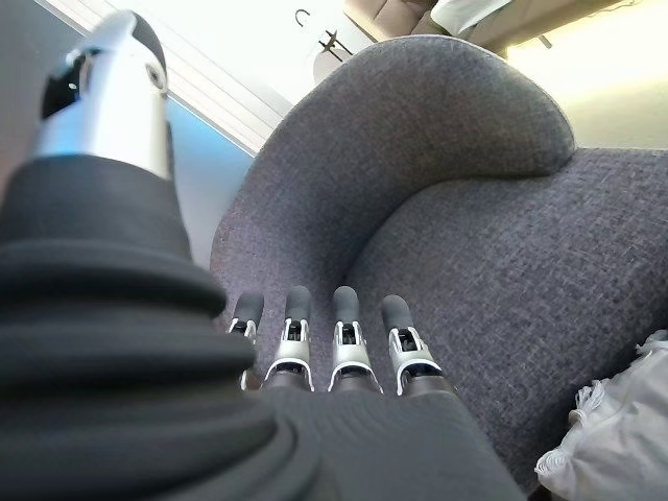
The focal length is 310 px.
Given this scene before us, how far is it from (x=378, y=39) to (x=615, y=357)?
6.778 ft

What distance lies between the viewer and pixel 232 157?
96.6 centimetres

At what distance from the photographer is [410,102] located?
1.974 feet

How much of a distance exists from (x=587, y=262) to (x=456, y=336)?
17.7cm

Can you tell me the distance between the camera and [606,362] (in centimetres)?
32.0

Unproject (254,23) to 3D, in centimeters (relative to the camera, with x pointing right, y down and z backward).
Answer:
(-29.1, -130.5, -171.7)

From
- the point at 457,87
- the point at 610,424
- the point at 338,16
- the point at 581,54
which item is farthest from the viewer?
the point at 338,16

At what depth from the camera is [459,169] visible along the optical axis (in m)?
0.638

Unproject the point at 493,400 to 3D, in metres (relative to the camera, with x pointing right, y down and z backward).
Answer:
(0.220, 0.170, -0.362)

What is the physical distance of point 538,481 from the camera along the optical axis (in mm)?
352

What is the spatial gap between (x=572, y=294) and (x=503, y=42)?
1.524m

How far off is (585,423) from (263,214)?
66.9 cm

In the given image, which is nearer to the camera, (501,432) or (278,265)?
(501,432)

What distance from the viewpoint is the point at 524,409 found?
1.132 ft

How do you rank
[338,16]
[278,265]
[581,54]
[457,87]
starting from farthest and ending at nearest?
[338,16]
[581,54]
[278,265]
[457,87]

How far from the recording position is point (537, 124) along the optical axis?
45.0 cm

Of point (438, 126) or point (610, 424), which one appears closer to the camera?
point (610, 424)

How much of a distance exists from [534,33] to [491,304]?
4.702ft

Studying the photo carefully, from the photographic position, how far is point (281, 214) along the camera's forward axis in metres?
0.783

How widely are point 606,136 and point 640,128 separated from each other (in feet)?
0.255

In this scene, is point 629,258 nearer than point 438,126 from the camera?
Yes

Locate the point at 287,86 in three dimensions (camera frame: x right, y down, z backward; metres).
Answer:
(-0.112, -1.025, -1.855)

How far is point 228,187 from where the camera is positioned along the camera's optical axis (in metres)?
0.980
